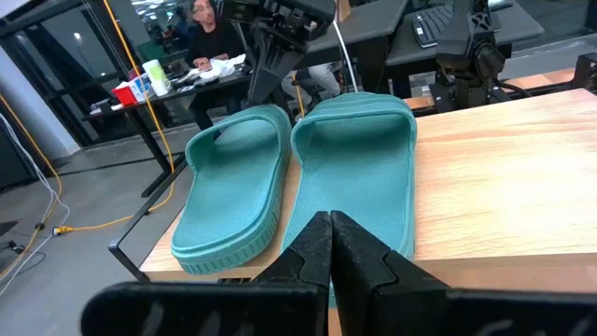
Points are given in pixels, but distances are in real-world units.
Question: Based on this photo, what's the distance between the spot at (4, 190) and the spot at (577, 263)?
Answer: 211.5 inches

Question: What's the additional depth of the spot at (479, 167) compared with the spot at (577, 263)?
Answer: 2.8 inches

Question: Depth estimate for the spot at (174, 89), please.
Answer: 79.2 inches

Question: camera distance: the spot at (131, 86) less than the spot at (4, 190)?
Answer: yes

Question: Note to self: check how much farther the spot at (462, 89) is from the camera than the spot at (427, 210).
Answer: 13.3 inches

